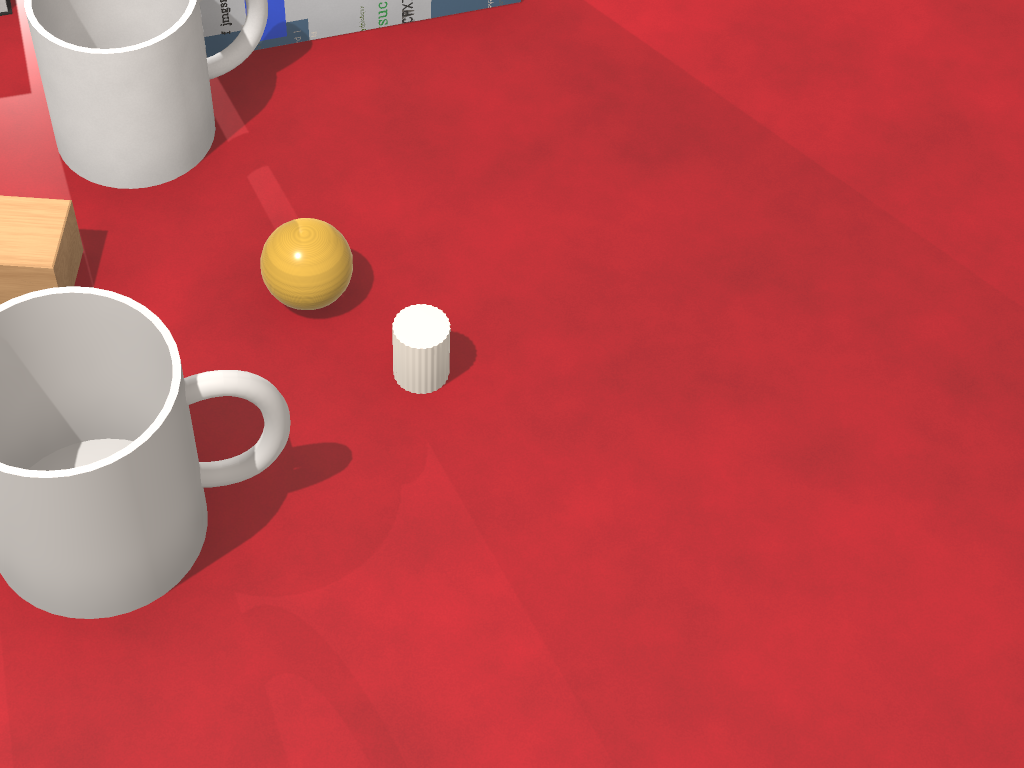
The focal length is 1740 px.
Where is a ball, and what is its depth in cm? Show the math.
Location: (306, 264)
Edge pixels: (260, 264), (352, 264)
Span in the image = 352 - 260 = 92 px
Real span ≈ 3.9 cm
Depth = focal length × real span / span in the image = 1740 × 3.9 / 92 = 73.8 cm
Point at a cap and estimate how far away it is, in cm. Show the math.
Location: (421, 348)
Edge pixels: (421, 304), (421, 393)
Span in the image = 393 - 304 = 89 px
Real span ≈ 3.8 cm
Depth = focal length × real span / span in the image = 1740 × 3.8 / 89 = 74.3 cm
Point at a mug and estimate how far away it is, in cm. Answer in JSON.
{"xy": [88, 411], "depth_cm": 69.7}
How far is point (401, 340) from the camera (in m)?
0.716
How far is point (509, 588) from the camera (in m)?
0.684
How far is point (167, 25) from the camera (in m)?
0.811
